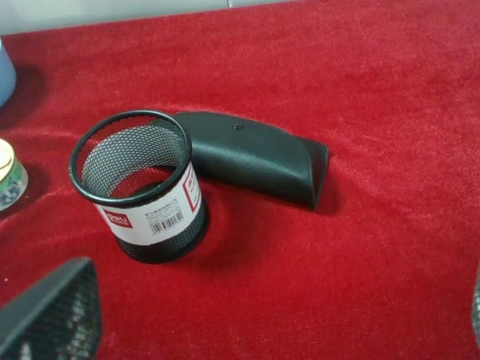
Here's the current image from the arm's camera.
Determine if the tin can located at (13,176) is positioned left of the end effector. Yep.
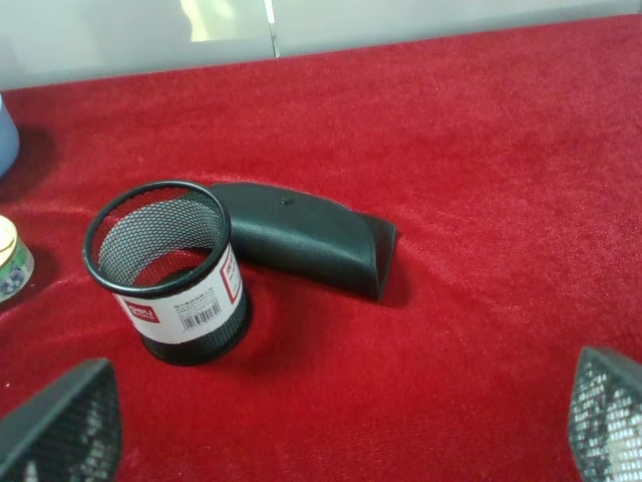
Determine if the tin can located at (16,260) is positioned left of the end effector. Yep.
